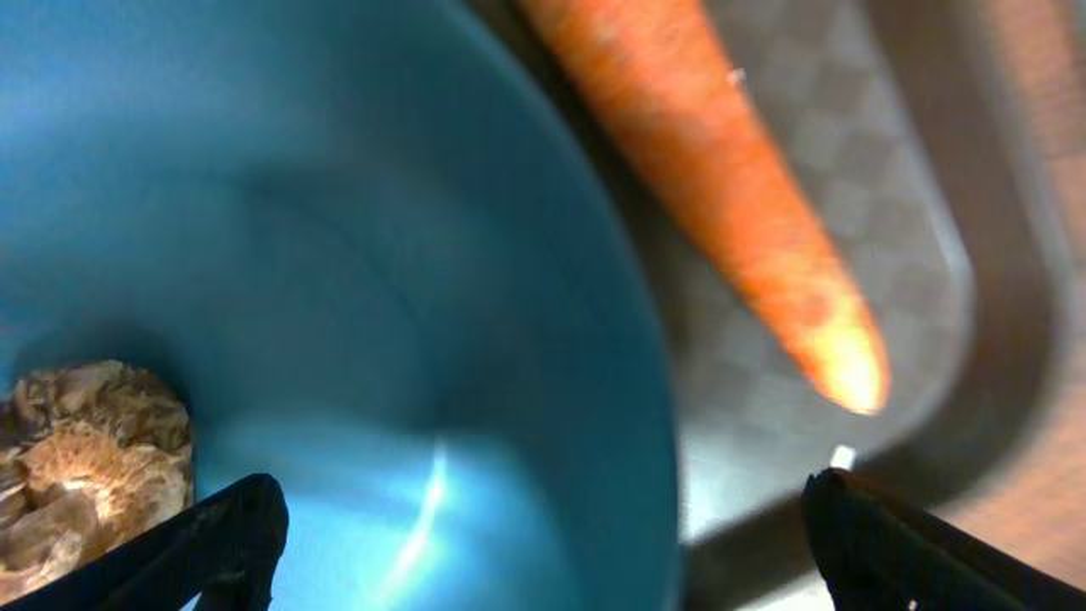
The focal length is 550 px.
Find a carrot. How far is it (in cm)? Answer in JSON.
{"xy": [638, 51], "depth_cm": 10.2}
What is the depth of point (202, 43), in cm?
10.0
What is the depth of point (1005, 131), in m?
0.14
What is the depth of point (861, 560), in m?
0.08
